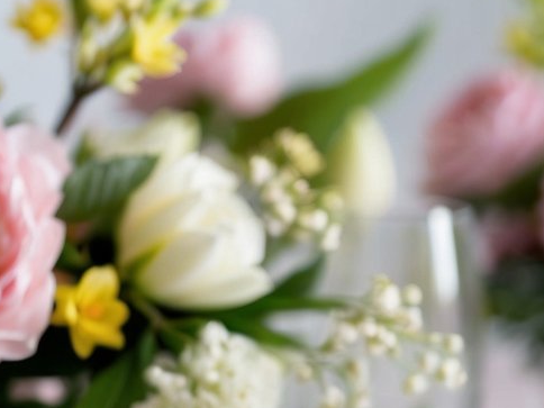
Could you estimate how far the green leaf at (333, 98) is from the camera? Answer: ~42.9 inches
